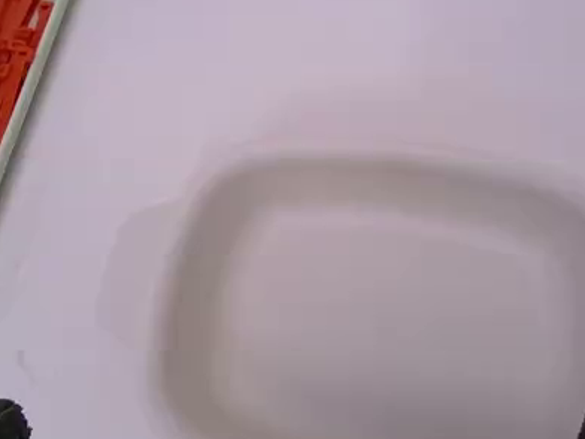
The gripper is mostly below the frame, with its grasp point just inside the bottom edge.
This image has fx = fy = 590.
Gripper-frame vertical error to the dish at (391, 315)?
83 mm down
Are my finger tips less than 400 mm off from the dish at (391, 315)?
yes
